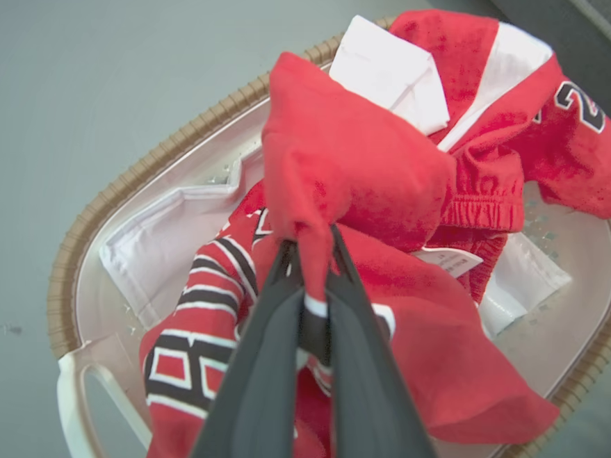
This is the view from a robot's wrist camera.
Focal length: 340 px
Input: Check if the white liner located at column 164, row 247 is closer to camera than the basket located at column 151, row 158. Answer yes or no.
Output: no
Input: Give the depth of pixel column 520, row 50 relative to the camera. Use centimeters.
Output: 18.7 cm
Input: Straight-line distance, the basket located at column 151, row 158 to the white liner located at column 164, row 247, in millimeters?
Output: 56 mm
